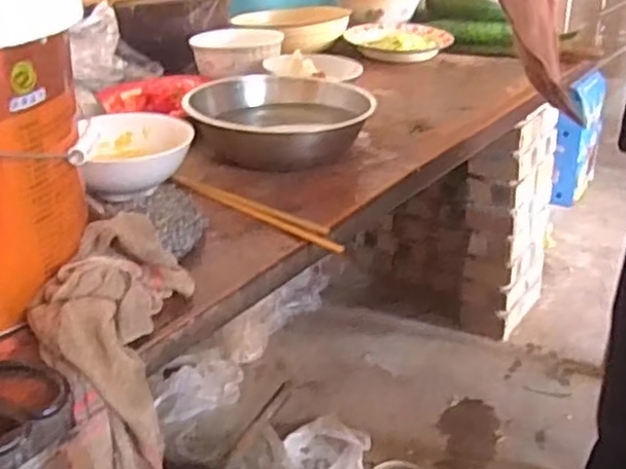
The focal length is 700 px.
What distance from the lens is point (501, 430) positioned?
1.336 meters

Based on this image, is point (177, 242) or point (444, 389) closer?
point (177, 242)

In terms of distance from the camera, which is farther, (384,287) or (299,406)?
(384,287)

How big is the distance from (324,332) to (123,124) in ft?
3.031

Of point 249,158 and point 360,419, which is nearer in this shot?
point 249,158

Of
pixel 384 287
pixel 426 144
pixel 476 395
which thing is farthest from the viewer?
pixel 384 287

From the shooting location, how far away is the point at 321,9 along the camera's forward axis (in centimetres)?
140.2

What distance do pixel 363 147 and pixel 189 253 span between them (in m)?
0.349

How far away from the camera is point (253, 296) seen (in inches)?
25.77

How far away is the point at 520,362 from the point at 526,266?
236 millimetres

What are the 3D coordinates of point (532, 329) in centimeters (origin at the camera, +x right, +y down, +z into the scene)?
(51.9, 22.5, 165.7)

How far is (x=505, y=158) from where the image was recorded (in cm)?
145.7

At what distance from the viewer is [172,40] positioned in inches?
46.35

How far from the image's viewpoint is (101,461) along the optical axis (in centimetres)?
53.5

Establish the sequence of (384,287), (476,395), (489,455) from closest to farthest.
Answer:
(489,455)
(476,395)
(384,287)

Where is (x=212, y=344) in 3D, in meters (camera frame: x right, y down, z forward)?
(-0.209, 0.228, 1.453)

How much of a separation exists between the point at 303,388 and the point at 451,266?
0.570 metres

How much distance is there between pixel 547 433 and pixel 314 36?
87.8 centimetres

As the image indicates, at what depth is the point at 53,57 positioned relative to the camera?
0.521 meters

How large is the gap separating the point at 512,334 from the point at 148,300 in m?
1.227

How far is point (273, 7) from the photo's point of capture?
146.7 centimetres

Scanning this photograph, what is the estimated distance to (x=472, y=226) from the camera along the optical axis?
1559 millimetres

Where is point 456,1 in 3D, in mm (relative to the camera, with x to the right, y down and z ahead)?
(303, -492, 1481)
